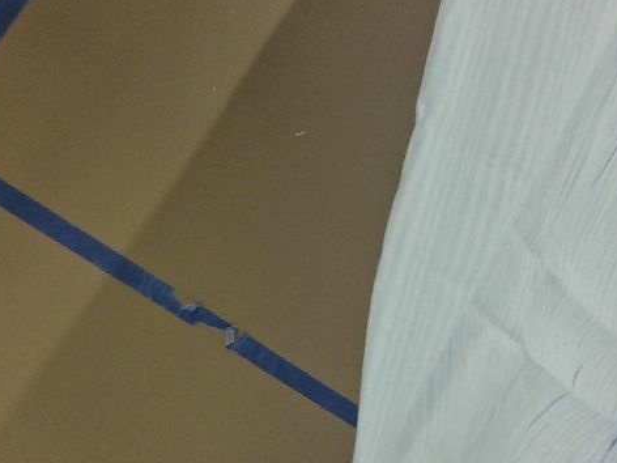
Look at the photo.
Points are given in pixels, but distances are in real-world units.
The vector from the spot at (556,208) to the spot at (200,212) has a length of 0.172 m.
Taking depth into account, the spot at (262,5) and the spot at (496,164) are 0.129 m apart.
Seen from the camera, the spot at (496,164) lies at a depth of 0.289 m.
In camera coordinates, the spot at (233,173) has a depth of 0.273 m.
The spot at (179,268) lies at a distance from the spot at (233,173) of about 0.049 m.
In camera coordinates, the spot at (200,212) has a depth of 0.272 m.
